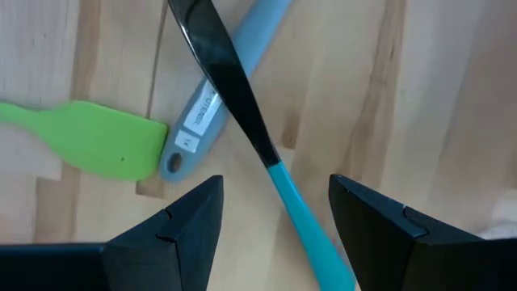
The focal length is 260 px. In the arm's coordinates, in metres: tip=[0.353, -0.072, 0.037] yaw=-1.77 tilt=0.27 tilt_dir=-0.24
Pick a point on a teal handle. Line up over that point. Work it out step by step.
Teal handle: at (334, 276)
Where the gripper would land: (275, 170)
Error right in the picture ≈ 0.037 m
Error up in the picture ≈ -0.066 m
Picture right, in the arm's axes = (cos(yaw), sin(yaw)) = (cos(-1.77), sin(-1.77)) = (-0.198, -0.980)
Picture up, in the arm's axes = (-sin(yaw), cos(yaw)) = (0.980, -0.198)
Move = error right · picture right + error up · picture up = 0.037 · (-0.198, -0.980) + (-0.066) · (0.980, -0.198) = (-0.072, -0.023) m
New position = tip + move = (0.353, -0.072) + (-0.072, -0.023) = (0.281, -0.095) m
Distance to move = √((-0.072)² + (-0.023)²) = 0.076 m
Already lined up (within 0.02 m)? 0.076 ≥ 0.02, so no
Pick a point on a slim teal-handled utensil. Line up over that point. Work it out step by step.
Slim teal-handled utensil: at (198, 19)
Where the gripper would land: (275, 170)
Error right in the picture ≈ -0.040 m
Error up in the picture ≈ 0.078 m
Picture right, in the arm's axes = (cos(yaw), sin(yaw)) = (cos(-1.77), sin(-1.77)) = (-0.198, -0.980)
Picture up, in the arm's axes = (-sin(yaw), cos(yaw)) = (0.980, -0.198)
Move = error right · picture right + error up · picture up = -0.040 · (-0.198, -0.980) + 0.078 · (0.980, -0.198) = (0.084, 0.024) m
New position = tip + move = (0.353, -0.072) + (0.084, 0.024) = (0.437, -0.048) m
Distance to move = √(0.084² + 0.024²) = 0.087 m
Already lined up (within 0.02 m)? 0.087 ≥ 0.02, so no
